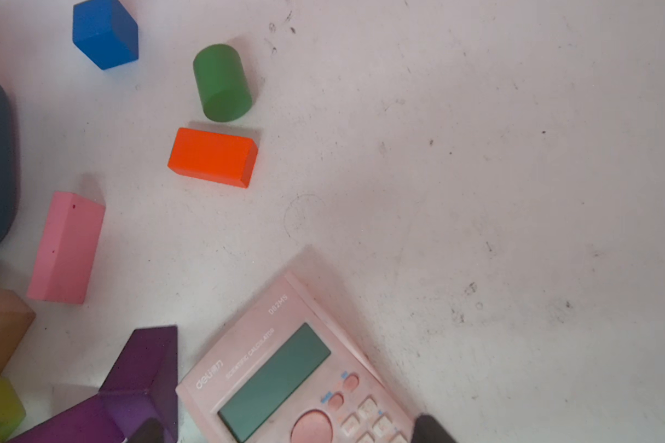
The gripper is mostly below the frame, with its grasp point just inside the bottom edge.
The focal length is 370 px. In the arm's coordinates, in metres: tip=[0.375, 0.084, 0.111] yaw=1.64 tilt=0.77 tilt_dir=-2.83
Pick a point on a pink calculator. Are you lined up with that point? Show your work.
Pink calculator: at (291, 405)
Going straight down, the gripper lands at: (330, 394)
Gap right in the image ≈ -0.018 m
Gap up in the image ≈ -0.006 m
Image right, in the arm's axes = (cos(yaw), sin(yaw)) = (cos(1.64), sin(1.64)) = (-0.069, 0.998)
Image up, in the arm's axes = (-sin(yaw), cos(yaw)) = (-0.998, -0.069)
Move = gap right * image right + gap up * image up = -0.018 * (-0.069, 0.998) + (-0.006) * (-0.998, -0.069) = (0.007, -0.018) m
Goal = tip + move = (0.375, 0.084) + (0.007, -0.018) = (0.382, 0.066) m
Distance to move = sqrt(0.007^2 + (-0.018)^2) = 0.019 m
Lined up (within 0.02 m)? 0.019 < 0.02, so yes
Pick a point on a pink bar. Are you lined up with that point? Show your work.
Pink bar: at (61, 264)
Going straight down, the gripper lands at: (330, 394)
Gap right in the image ≈ -0.155 m
Gap up in the image ≈ 0.063 m
Image right, in the arm's axes = (cos(yaw), sin(yaw)) = (cos(1.64), sin(1.64)) = (-0.069, 0.998)
Image up, in the arm's axes = (-sin(yaw), cos(yaw)) = (-0.998, -0.069)
Move = gap right * image right + gap up * image up = -0.155 * (-0.069, 0.998) + 0.063 * (-0.998, -0.069) = (-0.052, -0.159) m
Goal = tip + move = (0.375, 0.084) + (-0.052, -0.159) = (0.323, -0.075) m
Distance to move = sqrt((-0.052)^2 + (-0.159)^2) = 0.167 m
Lined up (within 0.02 m)? 0.167 >= 0.02, so no
